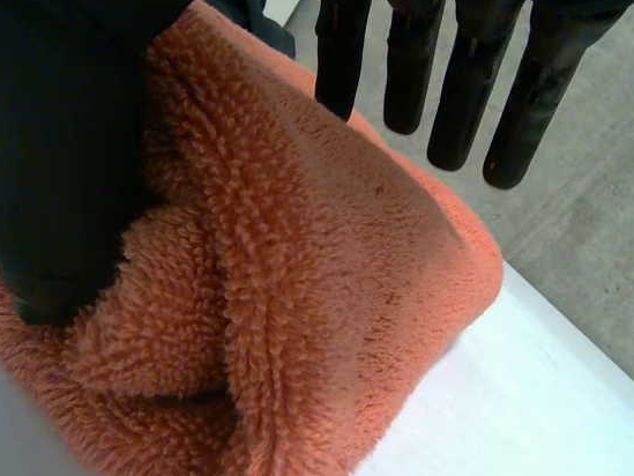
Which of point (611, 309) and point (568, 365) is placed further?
point (611, 309)

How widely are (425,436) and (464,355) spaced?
3.45 inches

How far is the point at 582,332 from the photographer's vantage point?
53.9cm

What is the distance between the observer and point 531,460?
7.43 inches

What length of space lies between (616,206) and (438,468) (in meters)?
0.508

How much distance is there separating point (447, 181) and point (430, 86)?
0.485ft

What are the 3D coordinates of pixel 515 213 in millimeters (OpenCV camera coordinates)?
(263, -33, 594)

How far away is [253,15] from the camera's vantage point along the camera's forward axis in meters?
0.486

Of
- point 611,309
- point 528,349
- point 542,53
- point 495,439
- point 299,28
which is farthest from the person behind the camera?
point 299,28

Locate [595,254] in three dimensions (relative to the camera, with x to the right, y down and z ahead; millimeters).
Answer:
(337, 20, 537)

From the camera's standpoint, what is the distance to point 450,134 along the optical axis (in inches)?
5.54

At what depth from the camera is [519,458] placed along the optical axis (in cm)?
18.3

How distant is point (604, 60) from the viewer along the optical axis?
54.3 cm

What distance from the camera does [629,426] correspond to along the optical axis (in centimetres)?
32.7

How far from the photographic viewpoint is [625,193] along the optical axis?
0.523 m

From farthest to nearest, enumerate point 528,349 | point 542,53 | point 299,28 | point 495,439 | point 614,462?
point 299,28, point 528,349, point 614,462, point 495,439, point 542,53

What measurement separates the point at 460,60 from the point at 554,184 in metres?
0.514

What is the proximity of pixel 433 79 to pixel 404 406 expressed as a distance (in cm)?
60.4

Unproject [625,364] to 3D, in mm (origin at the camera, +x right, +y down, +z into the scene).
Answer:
(359, 147, 511)

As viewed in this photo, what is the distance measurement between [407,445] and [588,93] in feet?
1.853

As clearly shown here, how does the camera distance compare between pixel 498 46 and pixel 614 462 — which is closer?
pixel 498 46

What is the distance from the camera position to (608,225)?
1.741ft

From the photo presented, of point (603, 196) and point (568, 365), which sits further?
point (603, 196)
